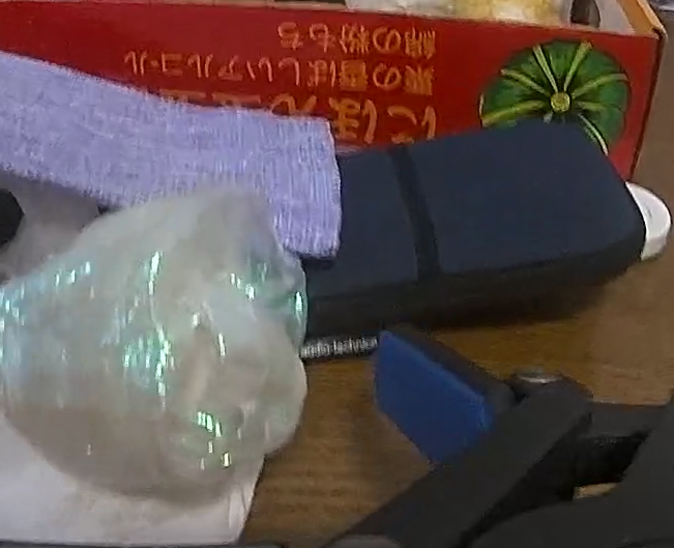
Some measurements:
<question>Let me know the depth of the surface at column 443, row 102.</question>
<answer>Close to 279 mm.</answer>
<question>Between the surface at column 587, row 218 and the surface at column 502, row 28, which is further from where the shot was taken?</question>
<answer>My answer is the surface at column 502, row 28.</answer>
<question>What's the range from the camera to the surface at column 11, row 104?</question>
<answer>Approximately 215 mm.</answer>
<question>So how far away from us is the surface at column 645, row 347 in this picture?</question>
<answer>The surface at column 645, row 347 sits about 230 mm away.</answer>
<question>For my depth test, please say which of the surface at column 485, row 48 and the surface at column 266, row 164 is the farther object.</question>
<answer>The surface at column 485, row 48 is farther.</answer>
<question>Distance, the surface at column 485, row 48 to the surface at column 645, row 347?</question>
<answer>Roughly 117 mm.</answer>
<question>If you stretched a string from the surface at column 266, row 164 straight to the surface at column 587, row 218, how long would it be?</question>
<answer>Straight line: 97 mm.</answer>
